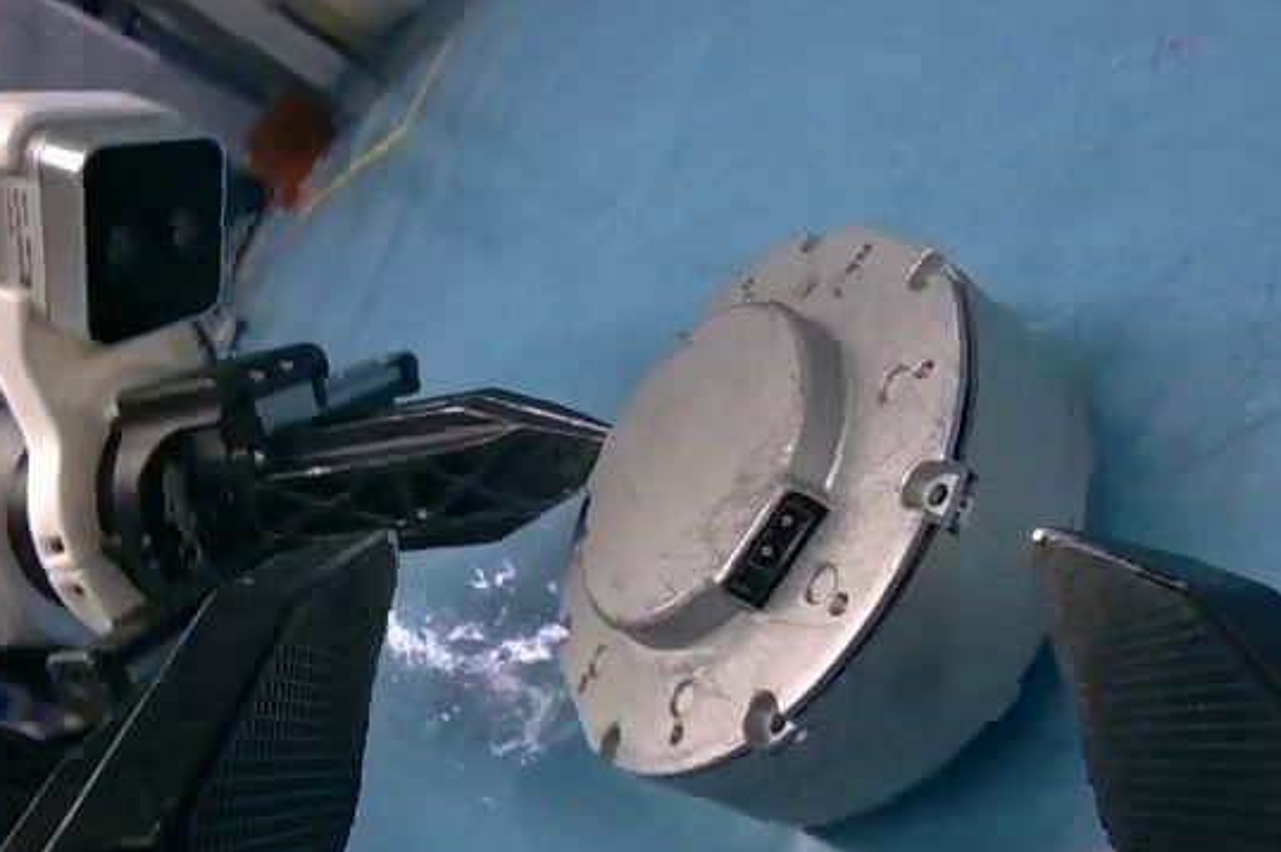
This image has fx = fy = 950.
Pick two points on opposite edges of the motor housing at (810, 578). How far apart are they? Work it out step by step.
Real size ≈ 8.4 cm
Opposite edges: (730, 805), (927, 248)
Size in pixels = sqrt((927 - 730)^2 + (805 - 248)^2) = 591 px
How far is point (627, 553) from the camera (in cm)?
15.0
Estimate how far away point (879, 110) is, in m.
0.235
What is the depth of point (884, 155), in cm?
22.5
